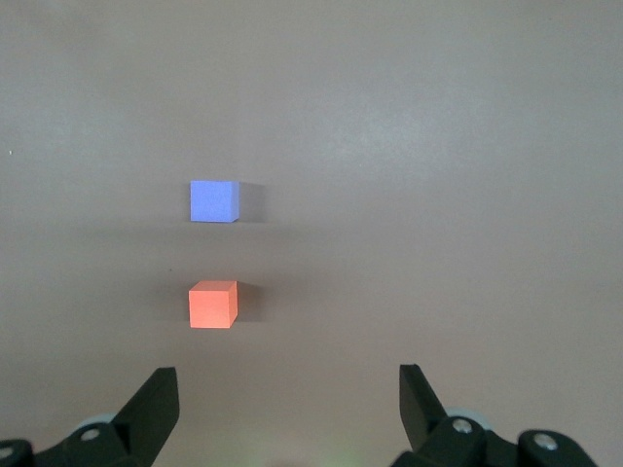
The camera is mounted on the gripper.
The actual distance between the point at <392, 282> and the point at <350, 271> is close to 7.3 centimeters.
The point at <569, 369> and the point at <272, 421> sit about 53.5 centimeters from each other.
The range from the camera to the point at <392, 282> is 63.3 centimeters.
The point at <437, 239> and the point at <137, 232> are 49.8 centimeters apart.
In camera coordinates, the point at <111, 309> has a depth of 65.2 centimeters.
